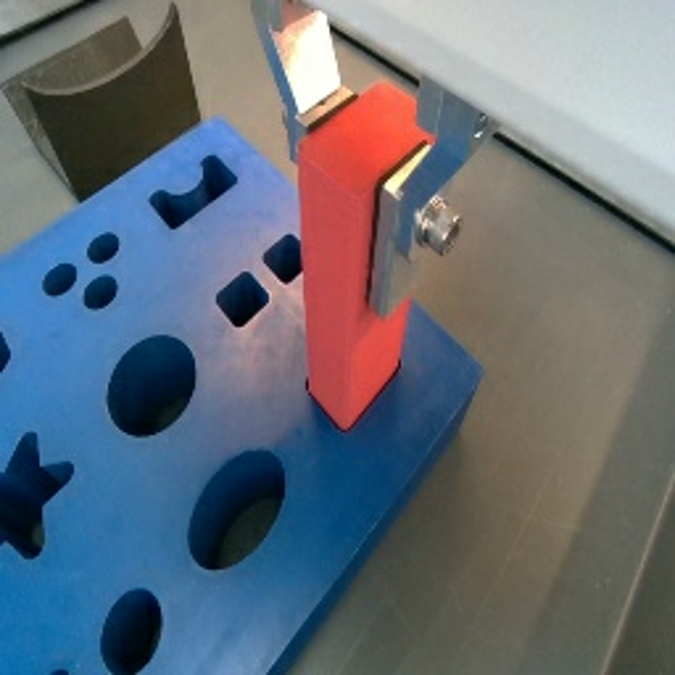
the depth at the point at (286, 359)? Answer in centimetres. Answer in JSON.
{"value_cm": 20.9}
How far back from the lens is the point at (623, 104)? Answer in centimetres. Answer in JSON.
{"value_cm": 6.0}
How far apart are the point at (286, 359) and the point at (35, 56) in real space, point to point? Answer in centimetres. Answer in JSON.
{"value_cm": 42.3}
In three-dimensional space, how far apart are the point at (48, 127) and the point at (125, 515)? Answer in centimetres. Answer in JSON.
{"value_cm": 22.7}
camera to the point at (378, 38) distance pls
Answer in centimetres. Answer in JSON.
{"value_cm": 8.3}
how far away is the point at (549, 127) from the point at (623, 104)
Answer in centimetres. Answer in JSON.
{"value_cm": 1.0}
